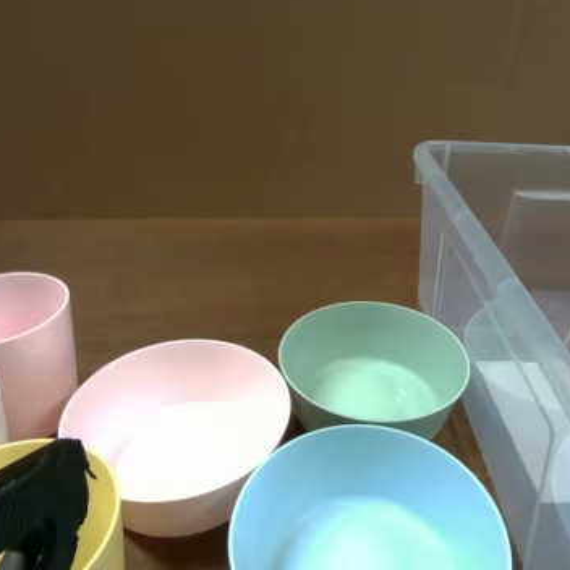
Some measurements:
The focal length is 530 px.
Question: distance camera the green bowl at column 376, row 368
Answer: 15.1 in

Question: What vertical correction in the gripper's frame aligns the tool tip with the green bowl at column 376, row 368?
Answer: down: 6.1 in

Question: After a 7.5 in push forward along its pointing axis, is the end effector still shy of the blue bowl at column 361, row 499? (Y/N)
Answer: N

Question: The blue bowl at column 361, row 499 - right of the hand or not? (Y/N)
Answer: Y

